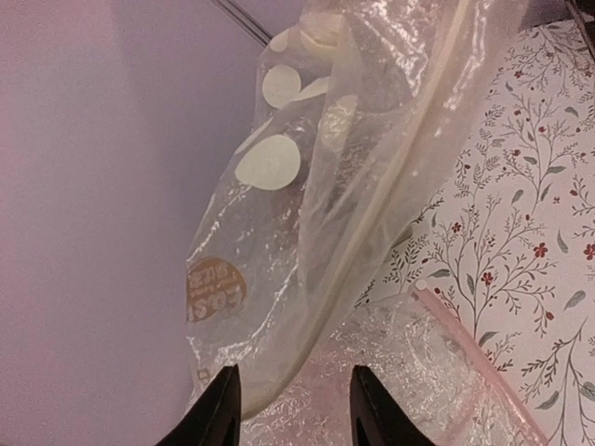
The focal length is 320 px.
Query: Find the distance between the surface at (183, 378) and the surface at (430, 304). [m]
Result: roughly 0.557 m
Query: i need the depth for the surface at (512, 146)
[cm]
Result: Somewhere near 37.4 cm.
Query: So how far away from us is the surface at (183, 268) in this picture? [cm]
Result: I'd say 65.1 cm.
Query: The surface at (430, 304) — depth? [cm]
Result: Estimated at 36.0 cm.
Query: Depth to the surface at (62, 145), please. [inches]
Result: Roughly 19.5 in.
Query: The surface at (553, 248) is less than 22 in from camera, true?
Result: yep
